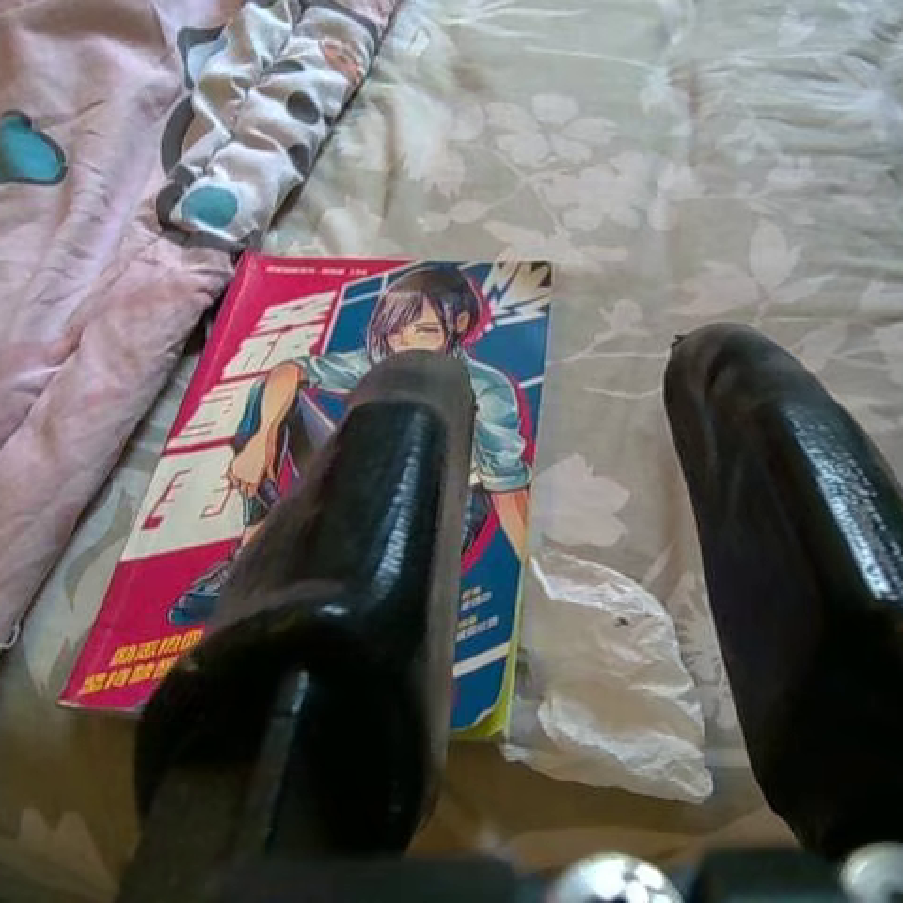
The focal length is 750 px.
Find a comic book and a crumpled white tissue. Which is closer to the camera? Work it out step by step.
Comic book: at (258, 437), depth: about 28.8 cm
Crumpled white tissue: at (612, 685), depth: about 23.9 cm
Depths: 23.9 < 28.8
Closer to the camera: crumpled white tissue
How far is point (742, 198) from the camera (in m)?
0.393
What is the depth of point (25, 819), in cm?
25.2
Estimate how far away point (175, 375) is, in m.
0.305
